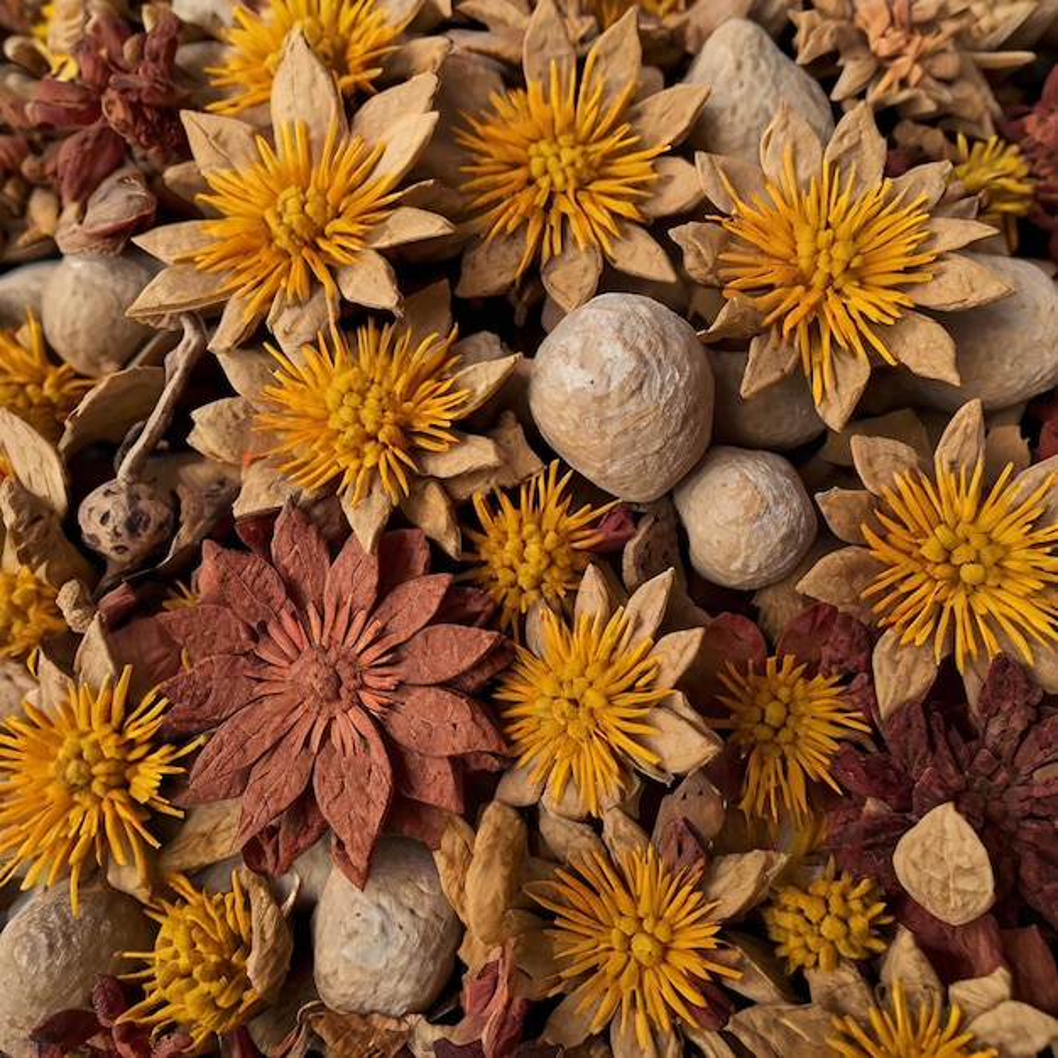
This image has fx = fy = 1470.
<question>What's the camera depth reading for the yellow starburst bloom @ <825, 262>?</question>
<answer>16.8 centimetres.</answer>
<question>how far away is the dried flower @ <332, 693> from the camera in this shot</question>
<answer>16.7 centimetres.</answer>
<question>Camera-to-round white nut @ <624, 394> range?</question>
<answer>16.2 centimetres.</answer>
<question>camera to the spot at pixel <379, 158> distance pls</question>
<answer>17.1 centimetres.</answer>
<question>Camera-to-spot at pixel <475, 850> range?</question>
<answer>16.3 centimetres.</answer>
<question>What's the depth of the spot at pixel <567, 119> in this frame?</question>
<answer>17.6 centimetres.</answer>
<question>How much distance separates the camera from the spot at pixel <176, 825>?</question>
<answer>17.5 centimetres.</answer>
